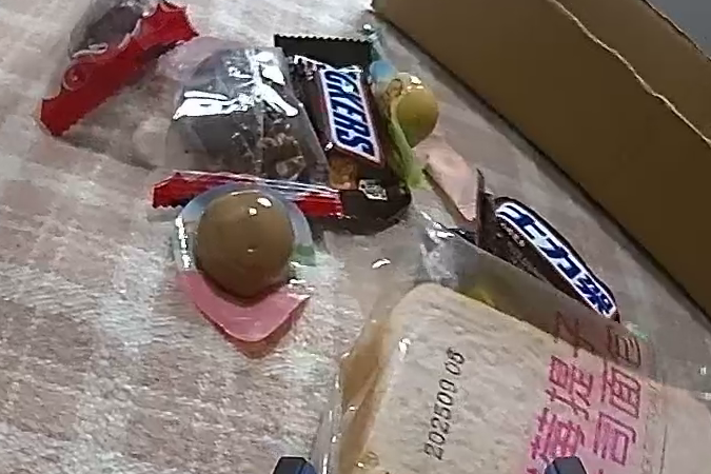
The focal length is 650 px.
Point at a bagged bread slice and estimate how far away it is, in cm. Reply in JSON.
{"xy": [466, 398], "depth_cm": 12.2}
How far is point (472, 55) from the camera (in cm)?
29.2
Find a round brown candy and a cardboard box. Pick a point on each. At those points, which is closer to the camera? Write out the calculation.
Round brown candy: pixel (243, 237), depth: about 16.0 cm
Cardboard box: pixel (512, 8), depth: about 26.8 cm
Comparison: 16.0 < 26.8
Answer: round brown candy
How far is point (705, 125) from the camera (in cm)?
39.7
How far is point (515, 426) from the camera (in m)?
0.124
